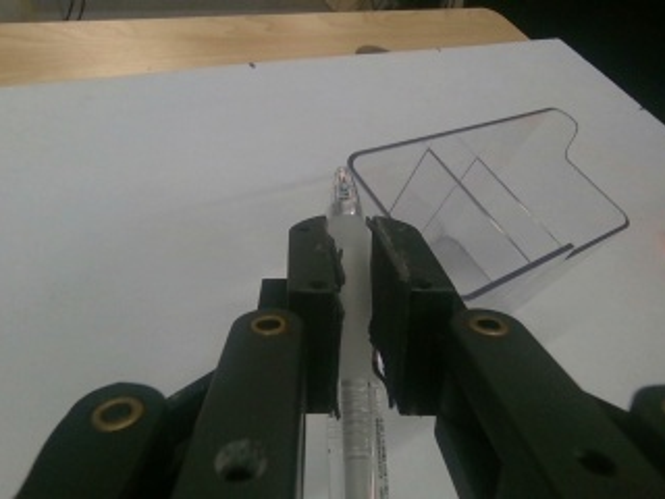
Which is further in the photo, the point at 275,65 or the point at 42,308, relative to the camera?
the point at 275,65

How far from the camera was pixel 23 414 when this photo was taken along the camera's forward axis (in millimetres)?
165

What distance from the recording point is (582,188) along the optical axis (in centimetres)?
21.6

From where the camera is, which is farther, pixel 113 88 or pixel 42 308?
pixel 113 88

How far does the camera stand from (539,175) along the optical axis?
225 mm

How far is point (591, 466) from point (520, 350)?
2.0 cm

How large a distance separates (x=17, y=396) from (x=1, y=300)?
0.04 meters

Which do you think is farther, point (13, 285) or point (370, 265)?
point (13, 285)

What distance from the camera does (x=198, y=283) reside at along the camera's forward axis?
0.725ft

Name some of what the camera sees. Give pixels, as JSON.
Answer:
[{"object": "clear-barrelled pen", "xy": [341, 213]}, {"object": "clear plastic organiser tray", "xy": [526, 177]}]

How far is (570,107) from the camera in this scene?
0.46 m

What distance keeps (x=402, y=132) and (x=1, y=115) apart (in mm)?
263

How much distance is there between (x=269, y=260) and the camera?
0.795 feet

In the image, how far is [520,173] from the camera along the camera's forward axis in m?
0.23

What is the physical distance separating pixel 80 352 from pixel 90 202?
8.4 cm

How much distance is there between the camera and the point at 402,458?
200mm

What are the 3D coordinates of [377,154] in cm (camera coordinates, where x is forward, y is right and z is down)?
(15.6, 1.5, -3.2)

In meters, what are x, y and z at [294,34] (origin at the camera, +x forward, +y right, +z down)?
(0.427, -0.037, -0.205)
